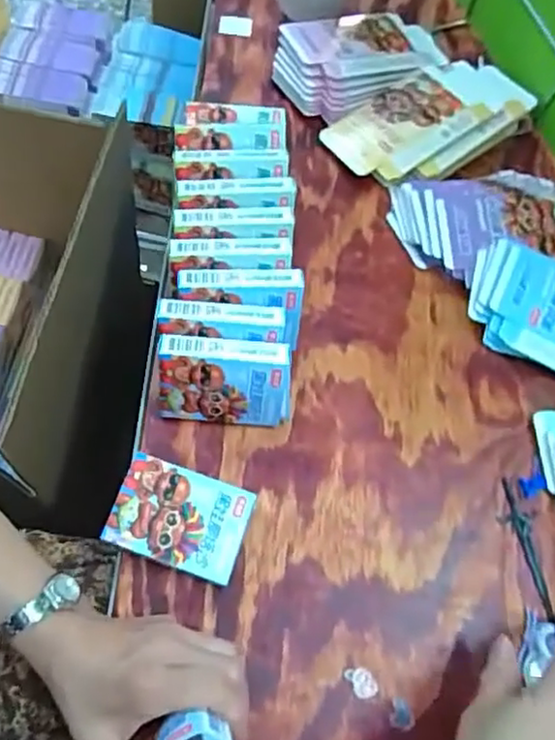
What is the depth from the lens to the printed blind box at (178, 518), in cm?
45.7
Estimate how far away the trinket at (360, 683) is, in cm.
43.3
